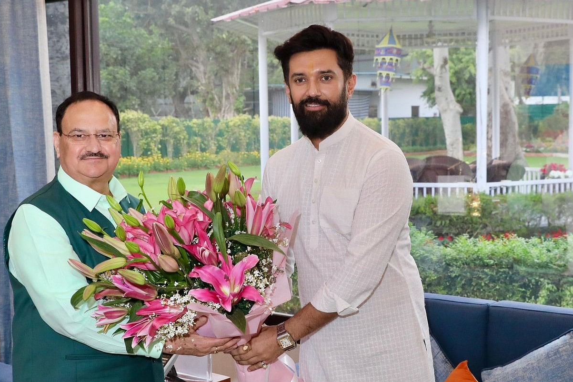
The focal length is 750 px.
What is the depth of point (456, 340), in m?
2.865
